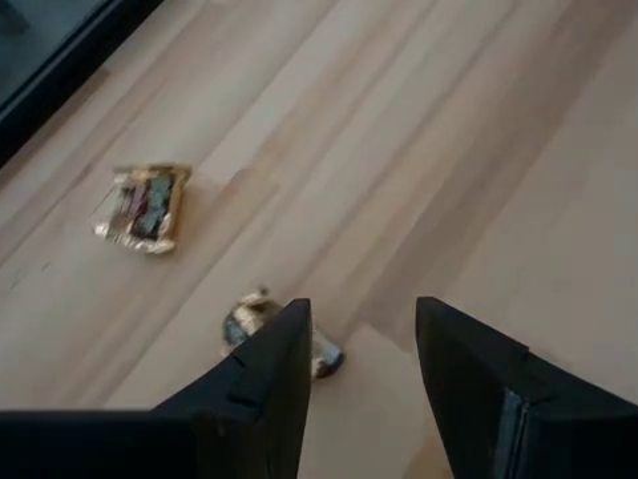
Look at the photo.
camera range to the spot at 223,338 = 6.9 inches
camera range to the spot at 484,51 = 8.2 inches
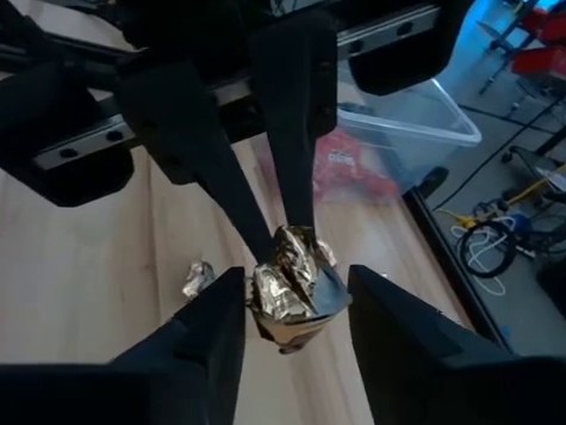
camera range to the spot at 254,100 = 6.2 inches
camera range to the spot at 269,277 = 4.4 inches
